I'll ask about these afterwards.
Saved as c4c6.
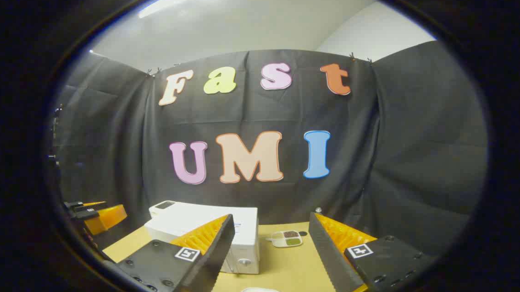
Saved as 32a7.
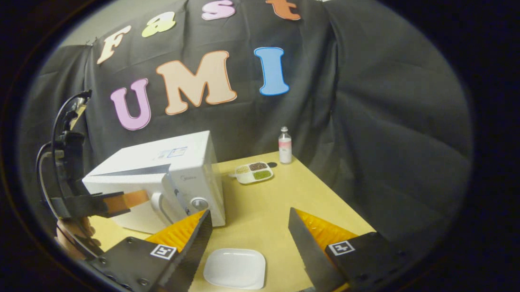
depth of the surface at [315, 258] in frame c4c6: 41.2 centimetres.
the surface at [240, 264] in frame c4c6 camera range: 32.0 centimetres.
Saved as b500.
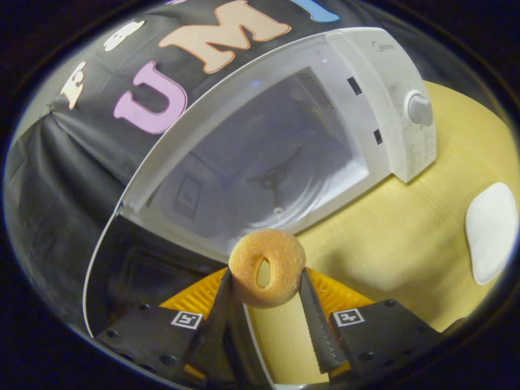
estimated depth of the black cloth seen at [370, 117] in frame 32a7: 58.2 centimetres.
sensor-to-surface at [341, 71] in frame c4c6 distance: 77.9 centimetres.
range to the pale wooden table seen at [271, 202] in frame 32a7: 46.4 centimetres.
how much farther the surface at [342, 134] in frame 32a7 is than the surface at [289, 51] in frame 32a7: 14.9 centimetres.
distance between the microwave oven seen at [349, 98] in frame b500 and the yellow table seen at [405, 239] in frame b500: 20.3 centimetres.
